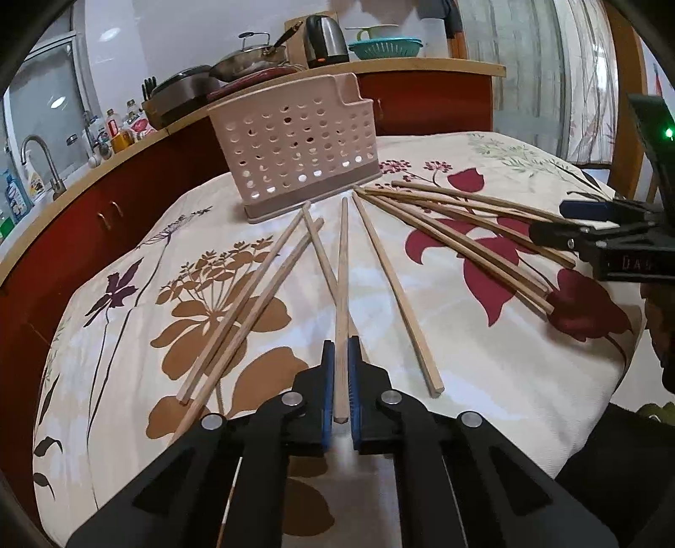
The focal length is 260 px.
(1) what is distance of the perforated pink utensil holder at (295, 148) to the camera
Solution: 0.25 metres
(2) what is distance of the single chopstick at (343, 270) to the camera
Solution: 0.20 metres
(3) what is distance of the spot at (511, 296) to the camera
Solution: 0.15 metres
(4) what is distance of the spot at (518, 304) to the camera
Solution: 0.15 metres
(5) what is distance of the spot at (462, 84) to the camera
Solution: 0.49 metres
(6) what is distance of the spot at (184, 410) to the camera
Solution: 0.13 metres
